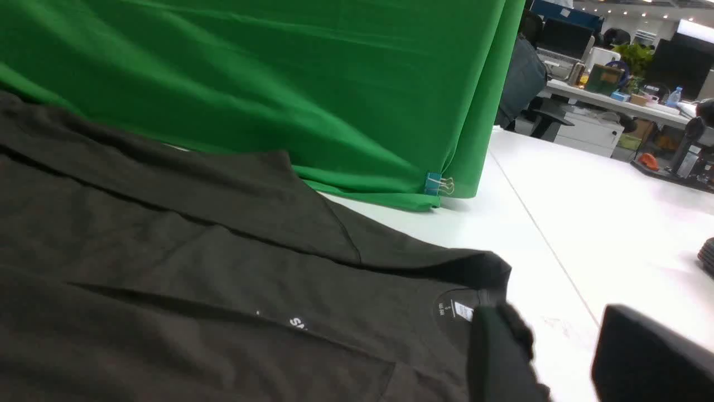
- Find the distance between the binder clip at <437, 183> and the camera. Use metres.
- 0.69 m
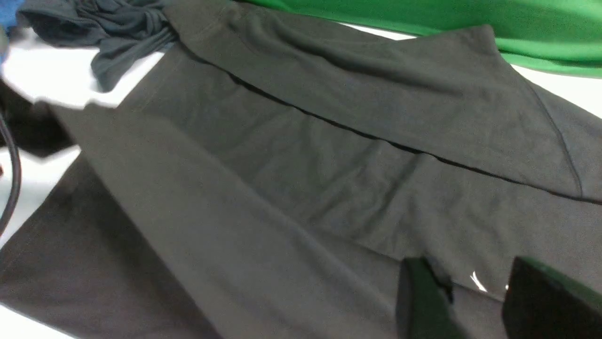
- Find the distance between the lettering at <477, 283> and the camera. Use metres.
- 0.37 m
